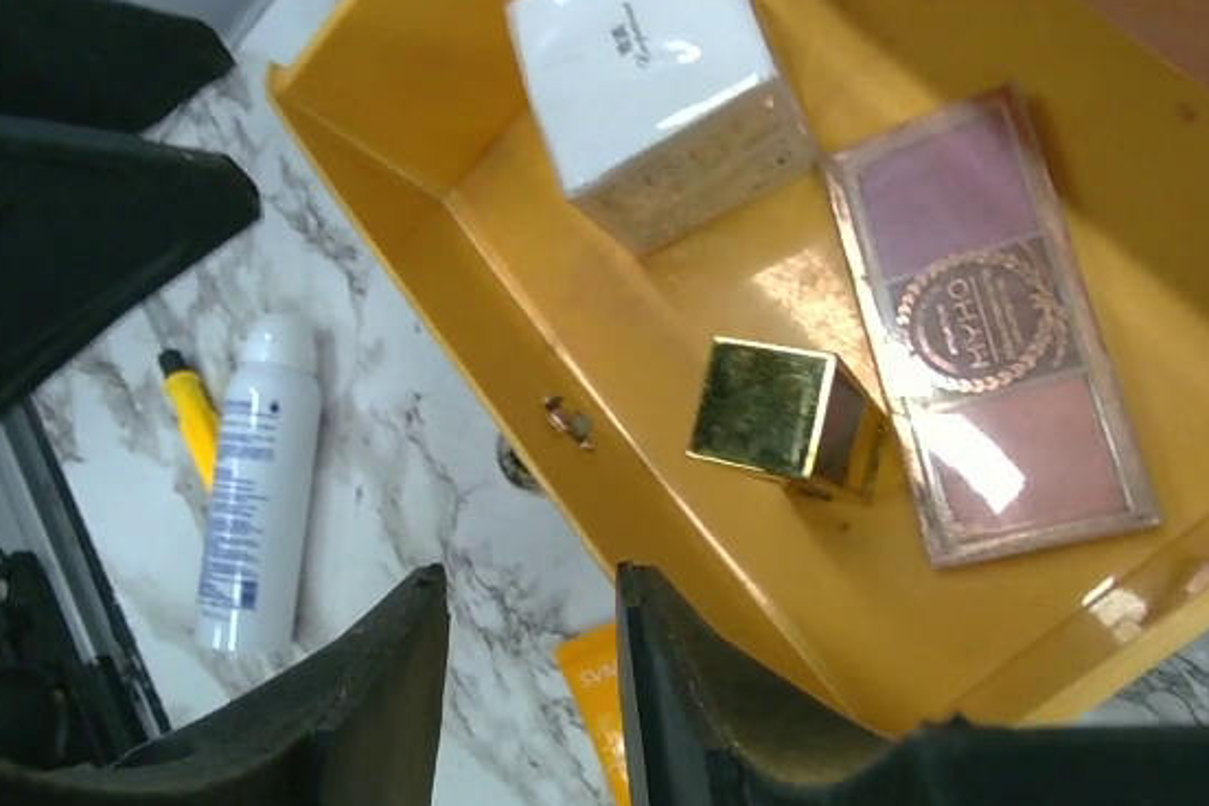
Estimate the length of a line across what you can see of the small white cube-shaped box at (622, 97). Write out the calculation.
True size ≈ 5.4 cm
Opposite edges: (543, 133), (763, 36)
Size in the image = √((763 − 543)² + (133 − 36)²) = 240 px
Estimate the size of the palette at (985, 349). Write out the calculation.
True size ≈ 10.4 cm
Opposite edges: (913, 122), (1048, 545)
Size in the image = √((1048 − 913)² + (545 − 122)²) = 444 px
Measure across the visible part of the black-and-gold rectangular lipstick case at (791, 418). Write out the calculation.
True size ≈ 2.3 cm
Opposite edges: (778, 478), (808, 350)
Size in the image = √((808 − 778)² + (478 − 350)²) = 131 px
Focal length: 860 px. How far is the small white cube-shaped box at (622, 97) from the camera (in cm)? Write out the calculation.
Depth = focal length × true size ÷ size in the image = 860 × 5.4 ÷ 240 = 19.4 cm
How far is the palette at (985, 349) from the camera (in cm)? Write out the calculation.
Depth = focal length × true size ÷ size in the image = 860 × 10.4 ÷ 444 = 20.1 cm
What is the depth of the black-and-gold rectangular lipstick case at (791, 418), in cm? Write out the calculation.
Depth = focal length × true size ÷ size in the image = 860 × 2.3 ÷ 131 = 15.1 cm
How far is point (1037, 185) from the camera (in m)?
0.191
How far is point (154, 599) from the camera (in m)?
0.462
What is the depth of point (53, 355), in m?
0.138
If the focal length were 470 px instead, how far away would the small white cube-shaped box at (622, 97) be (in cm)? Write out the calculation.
Depth = focal length × true size ÷ size in the image = 470 × 5.4 ÷ 240 = 10.6 cm
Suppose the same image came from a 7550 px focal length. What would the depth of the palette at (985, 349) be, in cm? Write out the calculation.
Depth = focal length × true size ÷ size in the image = 7550 × 10.4 ÷ 444 = 176.8 cm
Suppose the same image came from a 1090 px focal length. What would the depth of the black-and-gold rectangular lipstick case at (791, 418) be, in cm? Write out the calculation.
Depth = focal length × true size ÷ size in the image = 1090 × 2.3 ÷ 131 = 19.1 cm
